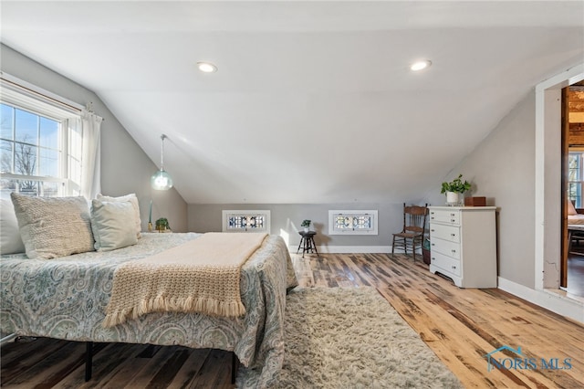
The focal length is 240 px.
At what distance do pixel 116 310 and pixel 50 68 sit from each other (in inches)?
90.4

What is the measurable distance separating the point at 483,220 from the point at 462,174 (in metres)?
0.92

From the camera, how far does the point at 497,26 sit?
5.31ft

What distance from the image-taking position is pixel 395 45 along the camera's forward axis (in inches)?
70.8

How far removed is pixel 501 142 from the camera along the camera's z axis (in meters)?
2.90

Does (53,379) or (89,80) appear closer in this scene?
(53,379)

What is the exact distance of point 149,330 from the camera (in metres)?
1.34

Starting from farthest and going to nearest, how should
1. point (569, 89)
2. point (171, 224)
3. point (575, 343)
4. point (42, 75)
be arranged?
point (171, 224)
point (569, 89)
point (42, 75)
point (575, 343)

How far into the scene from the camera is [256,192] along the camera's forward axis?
4.50 metres

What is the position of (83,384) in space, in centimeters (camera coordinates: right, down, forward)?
(-121, 110, 139)

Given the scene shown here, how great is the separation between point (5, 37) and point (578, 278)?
19.6ft

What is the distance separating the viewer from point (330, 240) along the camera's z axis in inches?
189

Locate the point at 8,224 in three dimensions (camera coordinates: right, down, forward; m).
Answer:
(-1.89, 0.20, 1.60)

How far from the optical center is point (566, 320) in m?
2.11

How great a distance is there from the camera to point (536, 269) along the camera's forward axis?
8.04 ft

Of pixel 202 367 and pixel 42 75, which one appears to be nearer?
pixel 202 367

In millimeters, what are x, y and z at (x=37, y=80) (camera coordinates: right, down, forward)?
(-2178, -974, 2057)

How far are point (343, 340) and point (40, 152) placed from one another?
10.1ft

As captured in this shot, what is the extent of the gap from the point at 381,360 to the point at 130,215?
229 centimetres

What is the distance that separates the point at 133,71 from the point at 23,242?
5.21 feet

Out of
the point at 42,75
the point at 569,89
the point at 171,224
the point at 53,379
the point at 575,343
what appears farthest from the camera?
the point at 171,224

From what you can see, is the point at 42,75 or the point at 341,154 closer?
the point at 42,75

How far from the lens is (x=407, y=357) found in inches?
61.5
